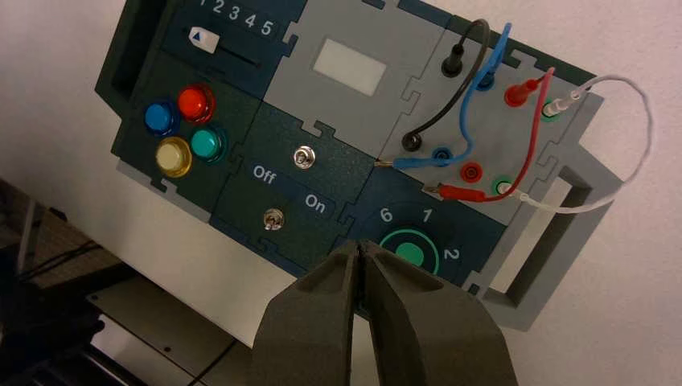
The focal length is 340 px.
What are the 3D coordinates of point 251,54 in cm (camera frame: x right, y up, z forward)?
(-6.5, 10.8, 26.1)

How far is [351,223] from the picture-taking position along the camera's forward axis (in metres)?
0.255

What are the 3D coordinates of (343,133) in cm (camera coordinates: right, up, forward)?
(0.5, 4.5, 25.1)

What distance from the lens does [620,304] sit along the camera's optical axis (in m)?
0.289

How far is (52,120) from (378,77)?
16.45 inches

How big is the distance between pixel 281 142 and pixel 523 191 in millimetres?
174

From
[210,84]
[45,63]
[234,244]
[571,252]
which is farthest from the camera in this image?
[45,63]

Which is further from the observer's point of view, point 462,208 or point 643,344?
point 643,344

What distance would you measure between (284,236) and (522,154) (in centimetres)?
17.9

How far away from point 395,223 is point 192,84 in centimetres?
19.2

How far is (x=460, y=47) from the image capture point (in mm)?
200

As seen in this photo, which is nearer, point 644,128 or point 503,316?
point 503,316

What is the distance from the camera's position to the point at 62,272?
22.15 inches

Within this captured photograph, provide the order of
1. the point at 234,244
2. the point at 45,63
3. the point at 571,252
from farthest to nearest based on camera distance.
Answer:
1. the point at 45,63
2. the point at 234,244
3. the point at 571,252

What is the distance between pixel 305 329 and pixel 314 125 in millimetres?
199

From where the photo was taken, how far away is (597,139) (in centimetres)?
28.7

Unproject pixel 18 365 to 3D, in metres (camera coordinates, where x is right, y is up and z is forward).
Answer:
(-0.327, -0.176, 0.351)

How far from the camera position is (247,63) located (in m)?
0.262

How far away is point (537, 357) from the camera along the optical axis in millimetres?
306

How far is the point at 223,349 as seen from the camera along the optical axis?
54.7 centimetres

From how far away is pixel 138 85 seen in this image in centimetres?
28.4

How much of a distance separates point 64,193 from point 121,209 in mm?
88

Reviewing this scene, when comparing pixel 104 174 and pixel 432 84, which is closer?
pixel 432 84
